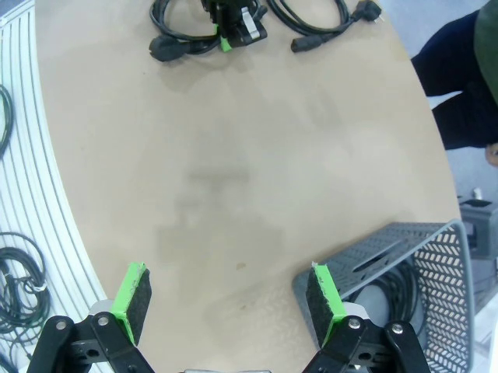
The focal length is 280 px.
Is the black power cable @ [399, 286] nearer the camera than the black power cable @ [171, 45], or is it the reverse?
The black power cable @ [171, 45]

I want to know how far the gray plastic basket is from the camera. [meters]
About 0.333 m

